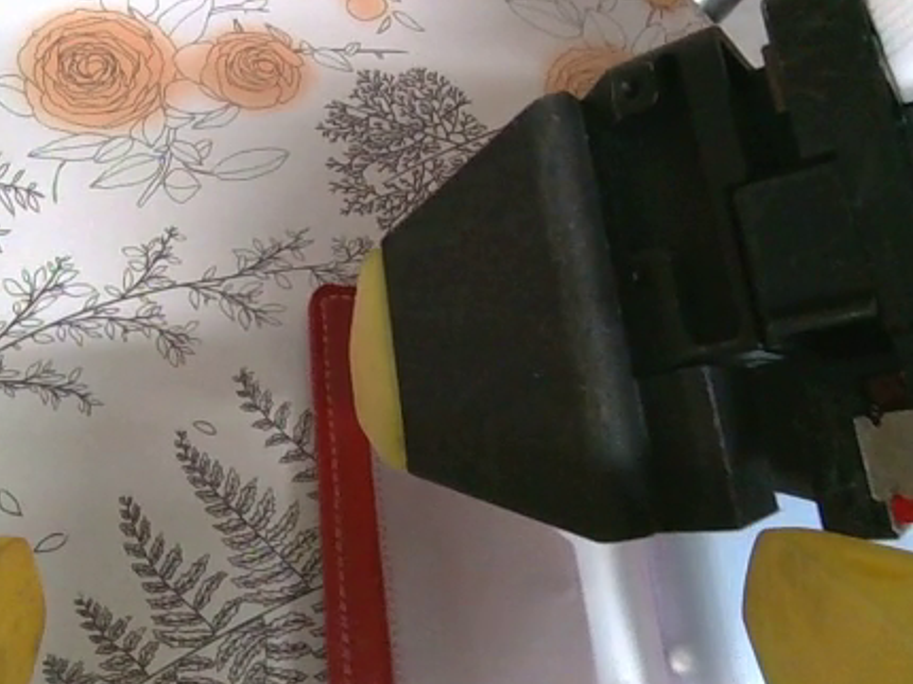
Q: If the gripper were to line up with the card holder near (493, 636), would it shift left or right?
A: right
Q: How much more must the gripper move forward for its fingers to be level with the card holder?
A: 5.8 centimeters
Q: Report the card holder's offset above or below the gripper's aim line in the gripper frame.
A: 8.0 centimeters down
